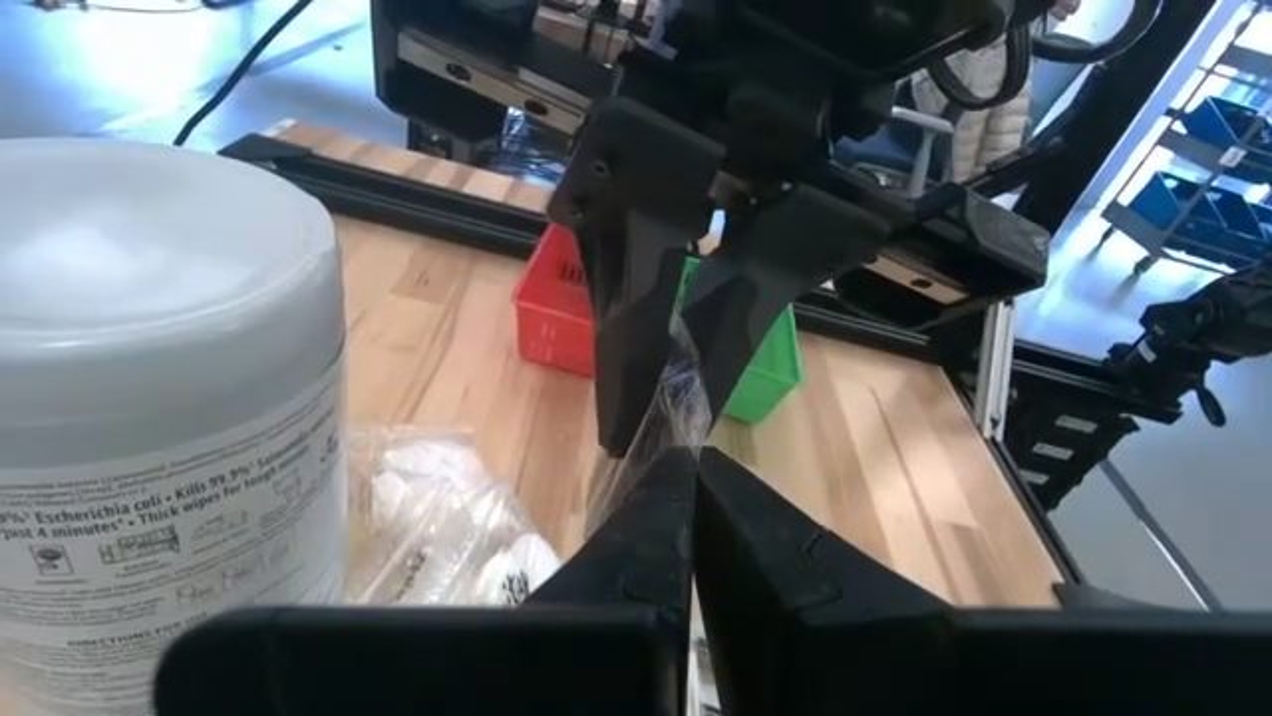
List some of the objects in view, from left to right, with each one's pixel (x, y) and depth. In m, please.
1. white plastic canister: [171, 325]; 0.134 m
2. blue storage bin: [1221, 225]; 3.538 m
3. metal shelving rack: [1239, 64]; 3.418 m

